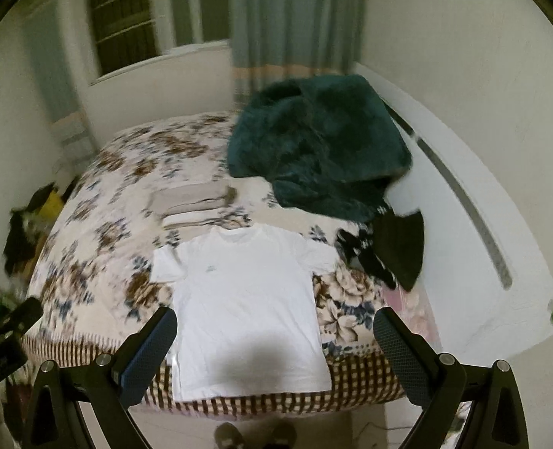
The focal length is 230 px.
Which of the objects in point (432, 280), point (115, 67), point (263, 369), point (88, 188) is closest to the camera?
point (263, 369)

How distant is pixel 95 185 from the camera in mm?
1105

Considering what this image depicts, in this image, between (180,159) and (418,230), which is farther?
(180,159)

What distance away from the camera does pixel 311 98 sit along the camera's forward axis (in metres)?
1.07

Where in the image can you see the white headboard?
(467,226)

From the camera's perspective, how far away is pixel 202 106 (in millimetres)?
1719

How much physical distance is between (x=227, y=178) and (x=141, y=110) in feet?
4.43

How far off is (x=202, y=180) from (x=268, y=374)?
89.2cm

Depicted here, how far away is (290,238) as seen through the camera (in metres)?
0.89

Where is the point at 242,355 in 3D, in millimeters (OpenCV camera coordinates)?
(-99, 377, 597)

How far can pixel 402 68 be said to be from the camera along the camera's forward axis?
89.1 centimetres

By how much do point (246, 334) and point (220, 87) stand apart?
5.815 ft

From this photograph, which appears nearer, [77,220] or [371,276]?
[371,276]

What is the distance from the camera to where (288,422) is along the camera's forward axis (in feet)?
2.59

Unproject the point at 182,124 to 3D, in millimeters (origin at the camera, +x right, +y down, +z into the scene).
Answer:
(-667, -726, 1474)

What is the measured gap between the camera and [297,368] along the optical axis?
0.57 metres

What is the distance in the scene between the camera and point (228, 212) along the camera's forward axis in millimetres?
969

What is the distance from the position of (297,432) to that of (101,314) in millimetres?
983
